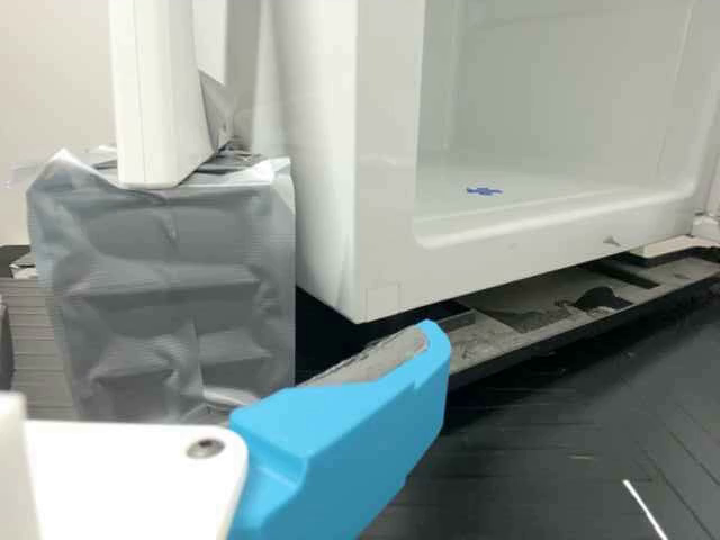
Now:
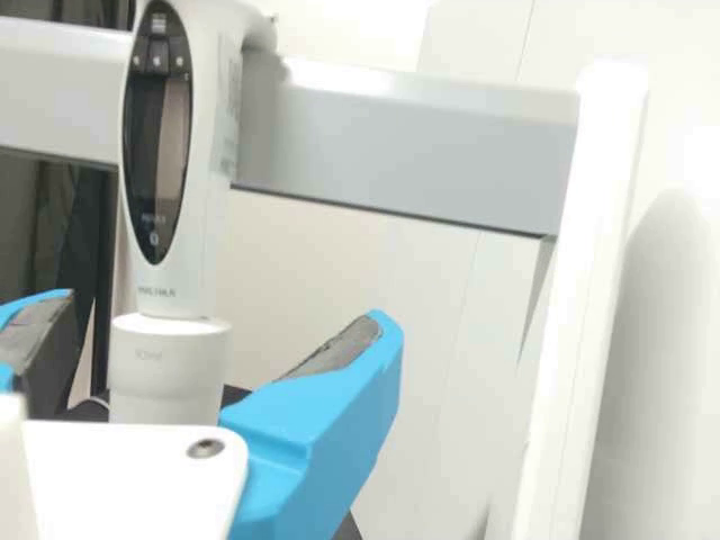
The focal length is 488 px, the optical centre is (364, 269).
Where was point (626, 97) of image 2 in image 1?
out of view
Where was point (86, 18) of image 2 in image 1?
out of view
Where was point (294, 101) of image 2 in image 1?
out of view
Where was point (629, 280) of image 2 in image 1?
out of view
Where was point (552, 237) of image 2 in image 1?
out of view
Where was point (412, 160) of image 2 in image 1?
out of view
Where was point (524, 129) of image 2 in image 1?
out of view
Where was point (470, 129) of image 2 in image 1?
out of view
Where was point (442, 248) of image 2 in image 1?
out of view
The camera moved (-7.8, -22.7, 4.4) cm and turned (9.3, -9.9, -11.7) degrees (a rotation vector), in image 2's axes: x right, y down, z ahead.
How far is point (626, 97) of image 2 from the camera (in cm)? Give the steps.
Same point in image 1: out of view, so can't triangulate
Depth by eye: about 15.9 cm
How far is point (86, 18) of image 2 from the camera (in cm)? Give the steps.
Same point in image 1: out of view, so can't triangulate
Depth by eye: about 93.6 cm
